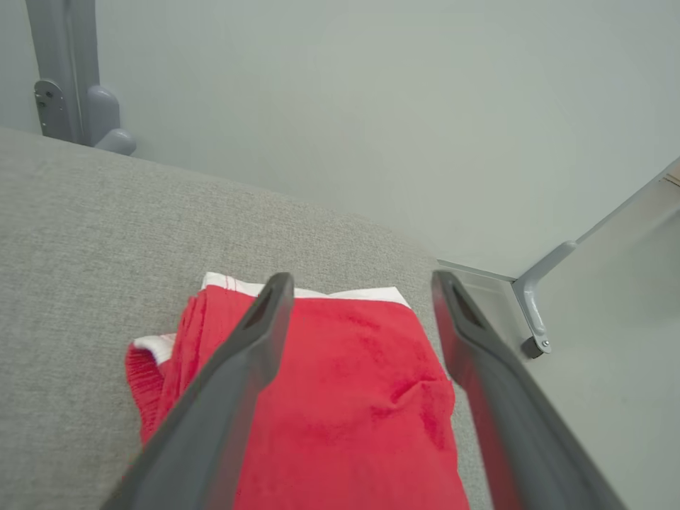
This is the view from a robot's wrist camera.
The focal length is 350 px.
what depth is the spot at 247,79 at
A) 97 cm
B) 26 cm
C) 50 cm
C) 50 cm
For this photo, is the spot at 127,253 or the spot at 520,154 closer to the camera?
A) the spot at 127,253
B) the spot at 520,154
A) the spot at 127,253
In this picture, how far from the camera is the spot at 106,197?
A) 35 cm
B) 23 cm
B) 23 cm
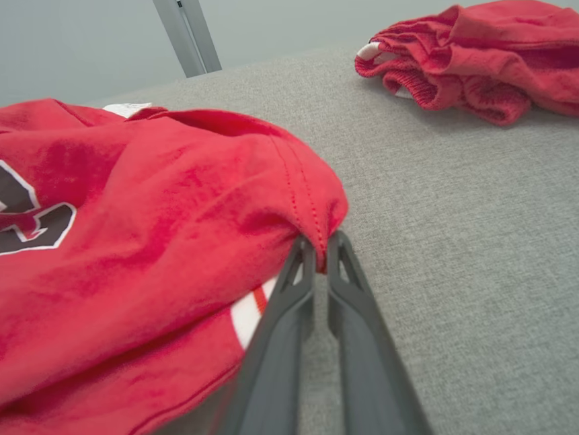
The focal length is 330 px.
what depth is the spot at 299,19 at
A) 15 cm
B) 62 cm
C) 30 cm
B) 62 cm
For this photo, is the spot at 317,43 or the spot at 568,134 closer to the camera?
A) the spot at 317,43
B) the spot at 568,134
B) the spot at 568,134
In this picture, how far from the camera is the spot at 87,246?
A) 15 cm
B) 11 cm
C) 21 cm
A) 15 cm
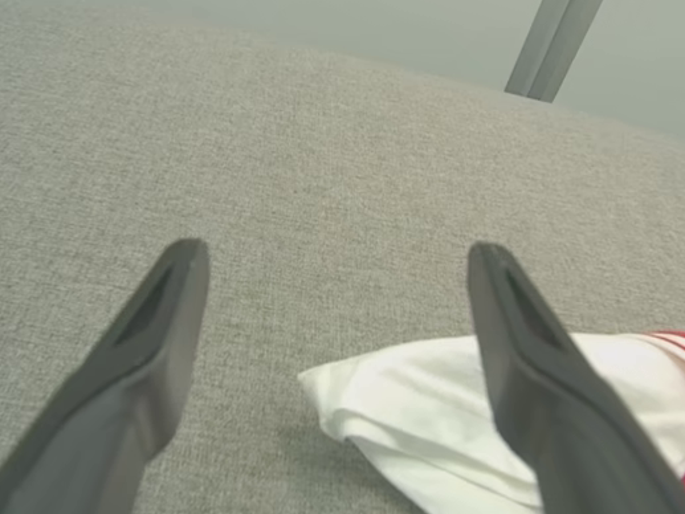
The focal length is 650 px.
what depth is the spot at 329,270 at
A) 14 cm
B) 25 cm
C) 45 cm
B) 25 cm
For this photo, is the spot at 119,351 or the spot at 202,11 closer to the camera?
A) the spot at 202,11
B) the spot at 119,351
B) the spot at 119,351
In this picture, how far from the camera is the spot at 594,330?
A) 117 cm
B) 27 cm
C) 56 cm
B) 27 cm
